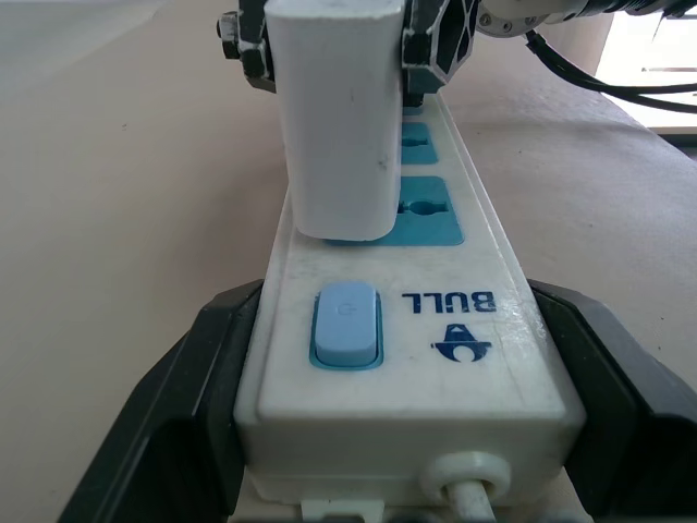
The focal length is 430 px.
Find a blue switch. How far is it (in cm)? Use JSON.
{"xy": [346, 309], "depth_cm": 8.3}
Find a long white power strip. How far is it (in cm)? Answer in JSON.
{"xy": [417, 425], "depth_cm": 7.0}
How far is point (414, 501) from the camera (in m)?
0.082
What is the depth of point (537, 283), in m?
0.096
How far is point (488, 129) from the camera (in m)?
0.237
